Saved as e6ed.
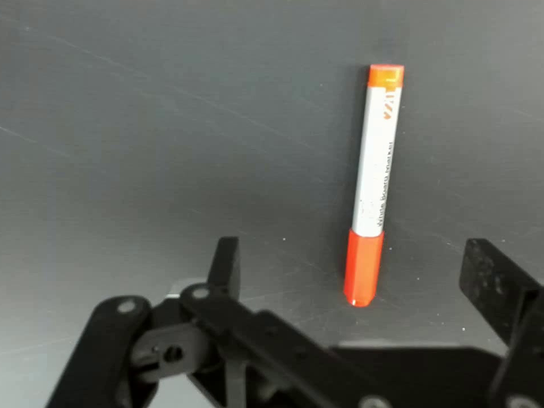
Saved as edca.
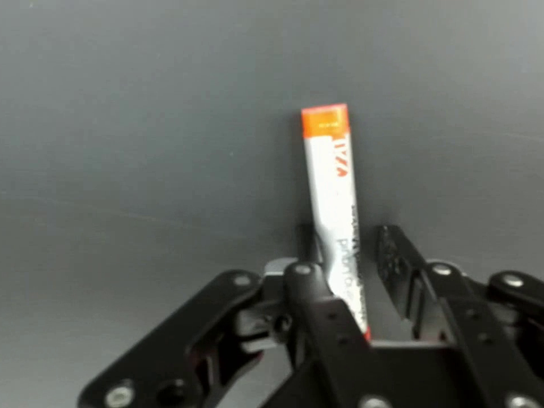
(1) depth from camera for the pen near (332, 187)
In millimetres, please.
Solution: 151mm
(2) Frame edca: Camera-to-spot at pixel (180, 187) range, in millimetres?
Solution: 164mm
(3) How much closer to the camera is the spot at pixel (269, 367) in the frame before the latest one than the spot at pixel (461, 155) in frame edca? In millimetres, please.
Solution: 80mm
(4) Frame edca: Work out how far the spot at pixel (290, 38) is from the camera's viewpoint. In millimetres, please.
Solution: 151mm
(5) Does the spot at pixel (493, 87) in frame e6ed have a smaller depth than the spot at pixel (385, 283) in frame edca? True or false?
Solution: False
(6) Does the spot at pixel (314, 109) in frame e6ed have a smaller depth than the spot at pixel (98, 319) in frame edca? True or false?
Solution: False
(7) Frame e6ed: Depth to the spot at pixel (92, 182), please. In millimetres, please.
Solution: 249mm
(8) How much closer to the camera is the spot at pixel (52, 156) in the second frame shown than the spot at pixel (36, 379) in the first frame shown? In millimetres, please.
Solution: 156mm
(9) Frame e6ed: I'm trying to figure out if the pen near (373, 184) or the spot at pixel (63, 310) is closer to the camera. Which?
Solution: The pen near (373, 184)
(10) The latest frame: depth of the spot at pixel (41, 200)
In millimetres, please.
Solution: 165mm
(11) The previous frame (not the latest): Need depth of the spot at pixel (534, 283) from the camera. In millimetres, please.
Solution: 127mm
